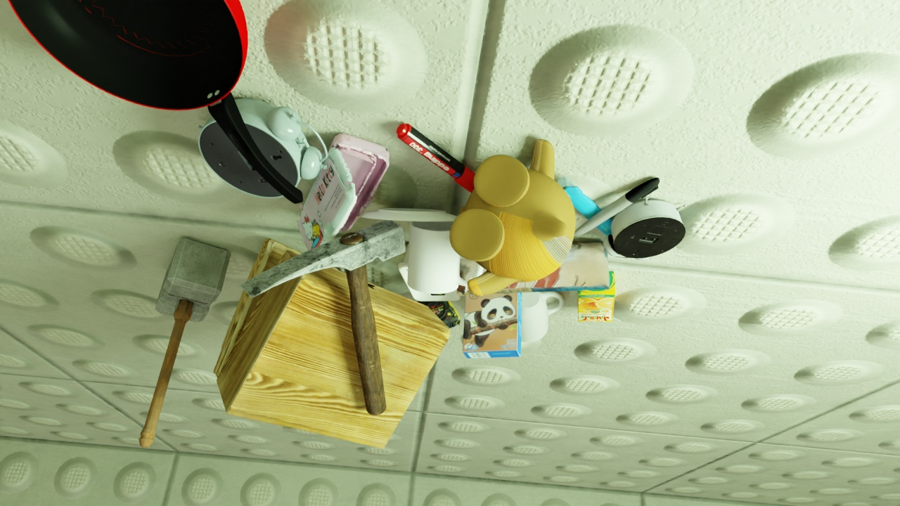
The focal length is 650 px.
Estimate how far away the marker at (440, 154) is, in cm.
79.4
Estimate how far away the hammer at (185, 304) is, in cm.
103.8
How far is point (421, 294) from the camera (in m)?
1.004
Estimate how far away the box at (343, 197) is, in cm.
84.0
